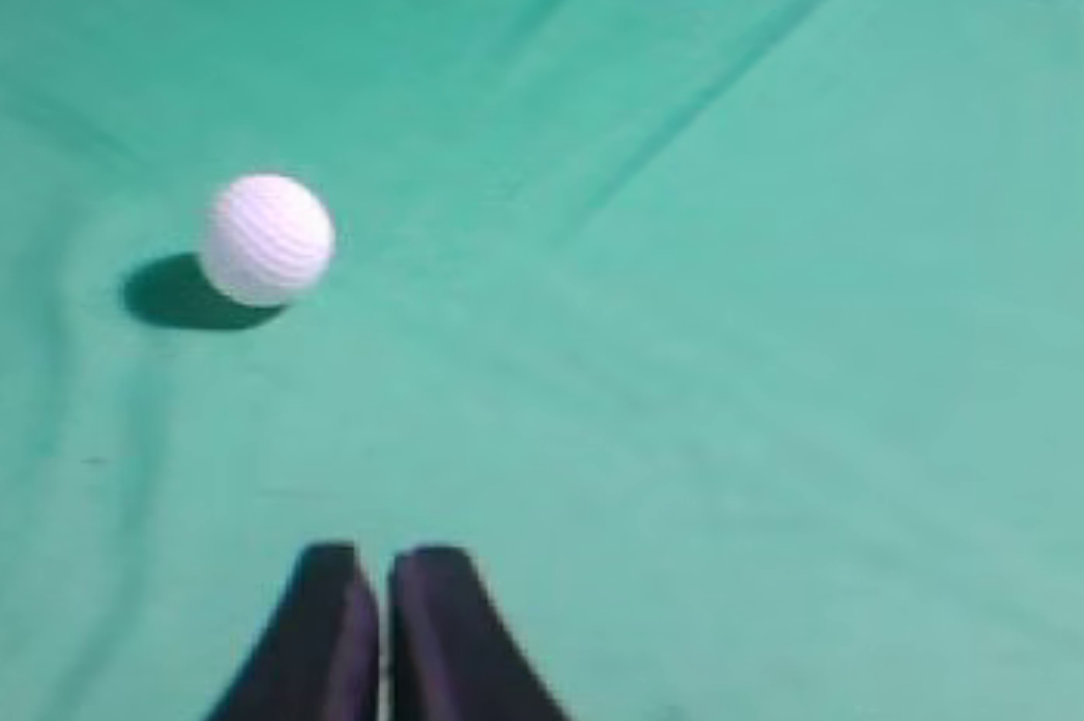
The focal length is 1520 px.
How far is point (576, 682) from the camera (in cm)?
36.4
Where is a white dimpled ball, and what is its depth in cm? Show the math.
Pixel: (271, 240)
Edge pixels: (248, 302), (288, 181)
Size in the image = √((288 − 248)² + (302 − 181)²) = 127 px
Real size ≈ 3.8 cm
Distance = focal length × real size ÷ size in the image = 1520 × 3.8 ÷ 127 = 45.5 cm
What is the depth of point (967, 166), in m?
0.542
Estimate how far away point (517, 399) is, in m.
0.442
